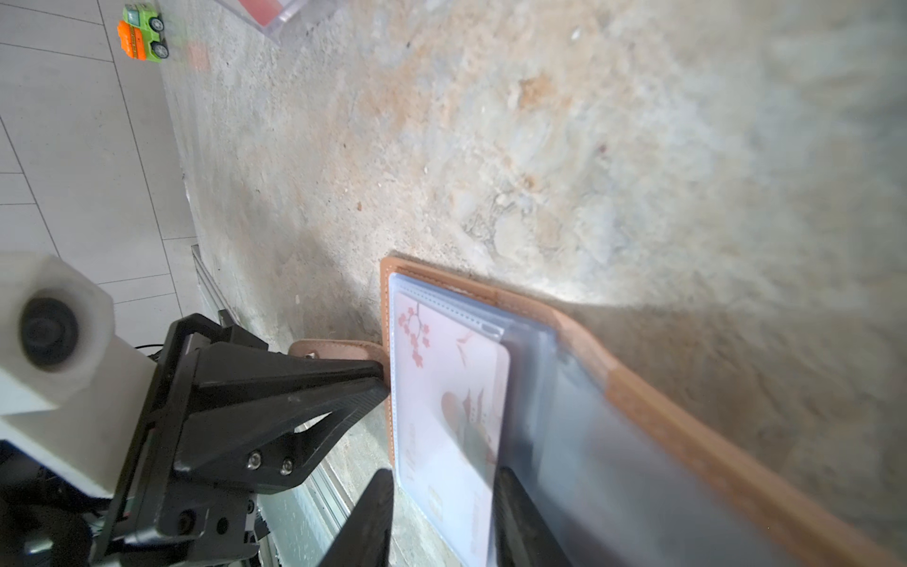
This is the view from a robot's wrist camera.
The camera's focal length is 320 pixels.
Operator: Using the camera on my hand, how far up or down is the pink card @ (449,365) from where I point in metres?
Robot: 0.022 m up
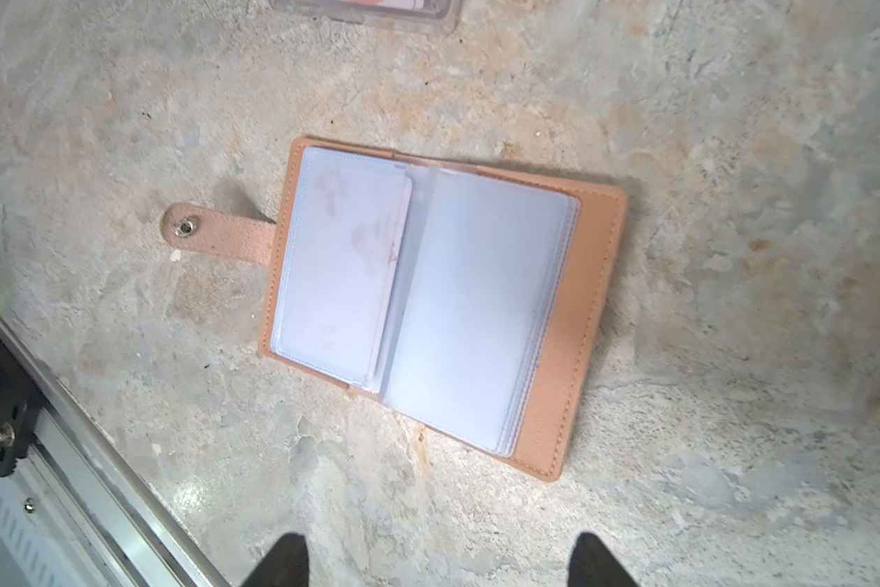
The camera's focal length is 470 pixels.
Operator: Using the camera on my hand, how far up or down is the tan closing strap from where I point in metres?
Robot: 0.005 m up
